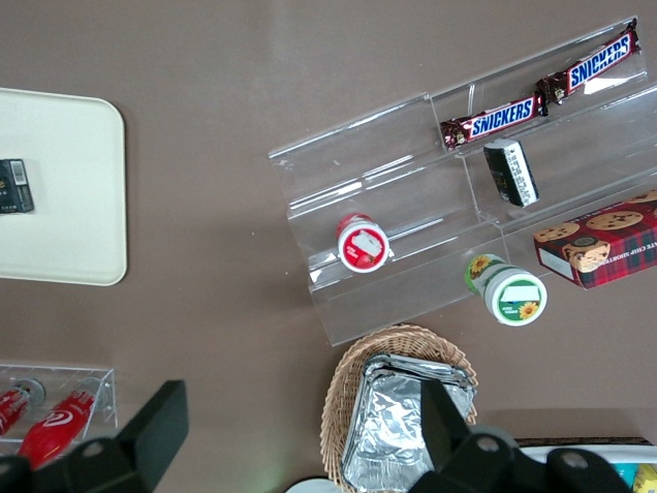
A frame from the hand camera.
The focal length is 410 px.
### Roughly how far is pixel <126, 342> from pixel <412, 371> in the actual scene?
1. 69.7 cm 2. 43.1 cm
2.

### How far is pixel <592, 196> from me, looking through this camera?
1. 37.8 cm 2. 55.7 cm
2.

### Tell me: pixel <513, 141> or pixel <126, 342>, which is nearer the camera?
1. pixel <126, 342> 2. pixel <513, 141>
2.

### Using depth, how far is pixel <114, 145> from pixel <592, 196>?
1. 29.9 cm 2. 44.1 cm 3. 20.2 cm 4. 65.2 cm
4.

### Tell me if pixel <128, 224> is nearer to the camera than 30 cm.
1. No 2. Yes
1.

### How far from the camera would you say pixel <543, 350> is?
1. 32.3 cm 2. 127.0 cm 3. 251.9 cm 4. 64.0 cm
4.

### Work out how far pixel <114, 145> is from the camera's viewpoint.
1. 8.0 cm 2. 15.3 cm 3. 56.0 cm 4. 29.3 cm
3.

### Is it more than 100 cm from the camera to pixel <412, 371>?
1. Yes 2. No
2.

